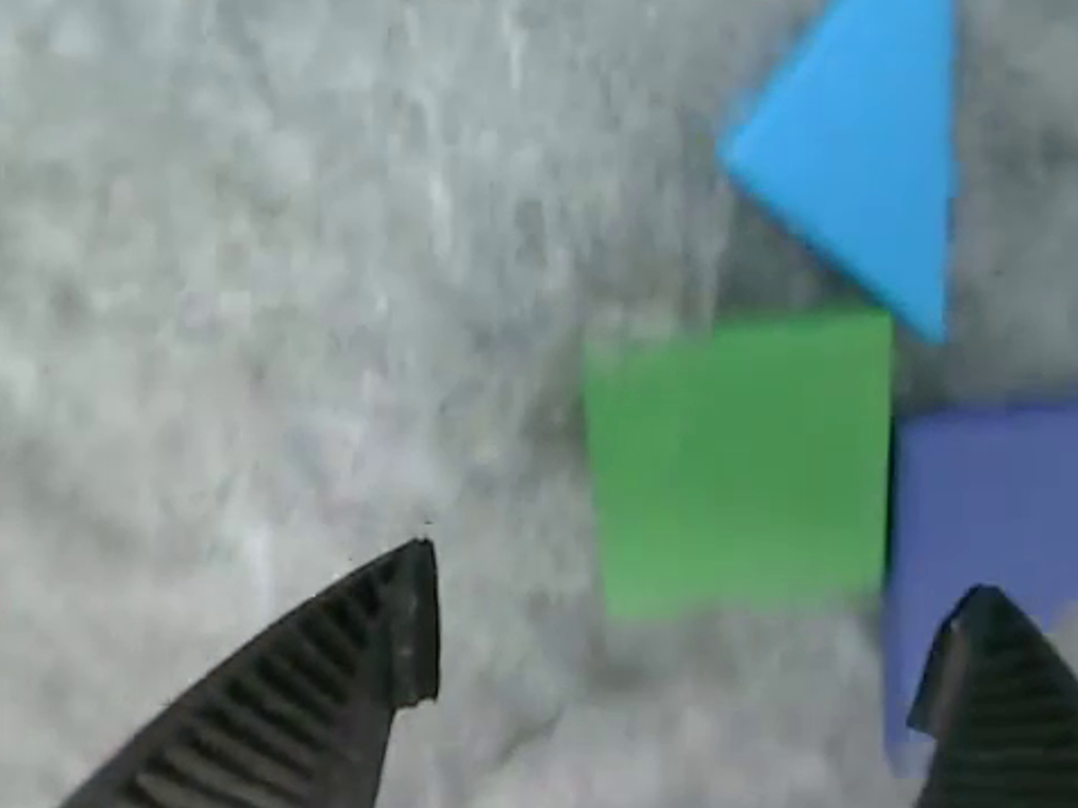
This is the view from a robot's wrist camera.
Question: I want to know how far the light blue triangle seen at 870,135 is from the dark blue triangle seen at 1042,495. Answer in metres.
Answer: 0.054

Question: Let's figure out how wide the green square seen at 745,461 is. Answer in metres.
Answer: 0.036

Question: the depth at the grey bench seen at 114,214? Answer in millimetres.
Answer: 125

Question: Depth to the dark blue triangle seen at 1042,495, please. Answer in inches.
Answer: 5.3

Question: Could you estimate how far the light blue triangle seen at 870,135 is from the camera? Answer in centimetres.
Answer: 11.6

